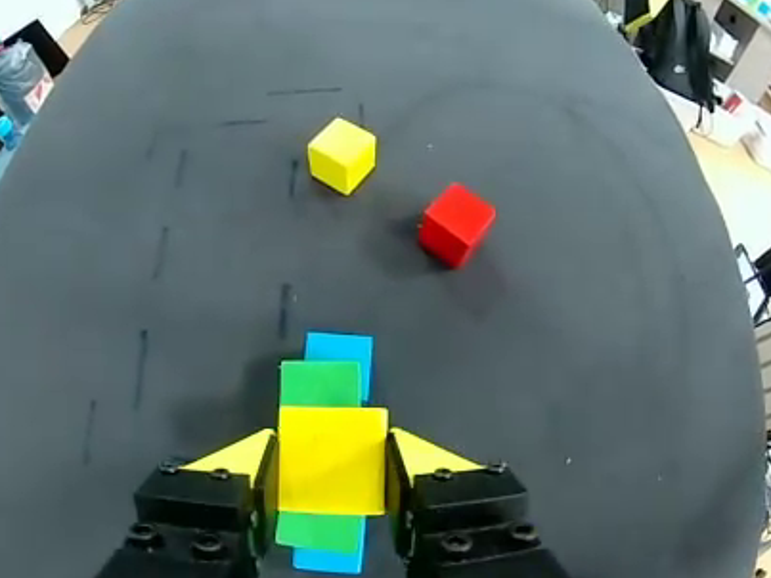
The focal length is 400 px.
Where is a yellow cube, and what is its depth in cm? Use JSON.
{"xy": [343, 148], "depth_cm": 23.0}
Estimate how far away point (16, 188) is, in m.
0.28
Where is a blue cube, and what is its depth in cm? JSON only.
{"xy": [335, 349], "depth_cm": 18.4}
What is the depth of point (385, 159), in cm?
26.3
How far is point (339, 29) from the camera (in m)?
0.33
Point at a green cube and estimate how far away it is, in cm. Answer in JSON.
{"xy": [314, 383], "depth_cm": 14.8}
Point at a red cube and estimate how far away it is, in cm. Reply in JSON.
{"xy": [454, 226], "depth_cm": 20.5}
